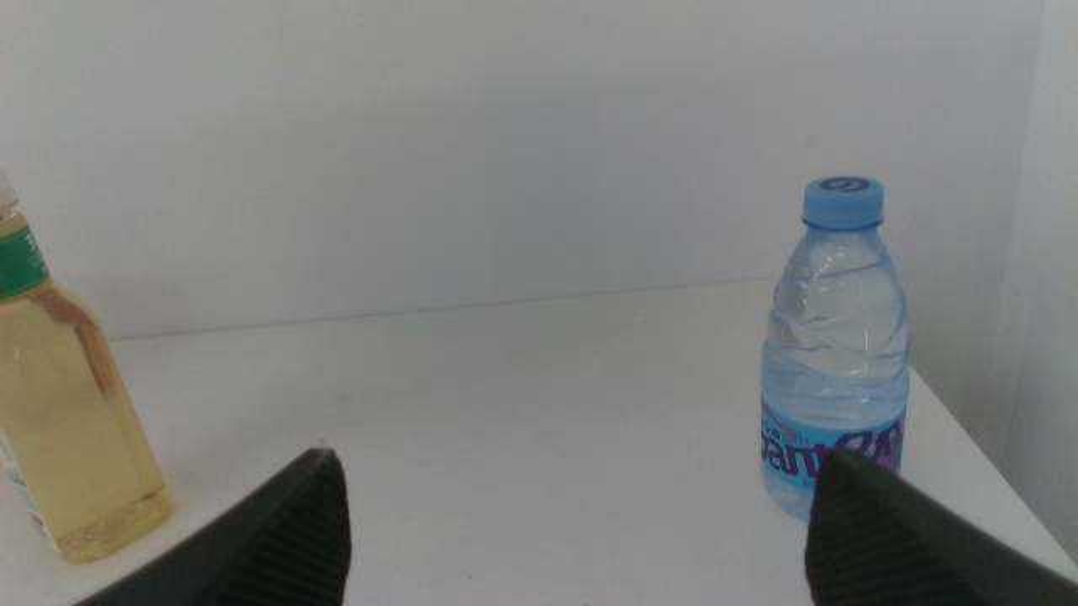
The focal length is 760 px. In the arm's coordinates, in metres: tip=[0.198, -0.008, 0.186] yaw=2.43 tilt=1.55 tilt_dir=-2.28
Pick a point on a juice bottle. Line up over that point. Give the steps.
Juice bottle: pixel (69, 419)
Going straight down, the gripper lands: below the picture
Offset right in the picture: about -0.255 m
Offset up in the picture: about 0.236 m
Picture right, in the arm's axes = (cos(yaw), sin(yaw)) = (cos(2.43), sin(2.43)) = (-0.757, 0.653)
Picture up, in the arm's axes = (-sin(yaw), cos(yaw)) = (-0.653, -0.757)
Move = offset right * picture right + offset up * picture up = -0.255 * (-0.757, 0.653) + 0.236 * (-0.653, -0.757) = (0.039, -0.345) m
New position = tip + move = (0.198, -0.008) + (0.039, -0.345) = (0.237, -0.353) m
Distance to move = sqrt(0.039^2 + (-0.345)^2) = 0.347 m
Already lined up (within 0.02 m)? 0.347 >= 0.02, so no
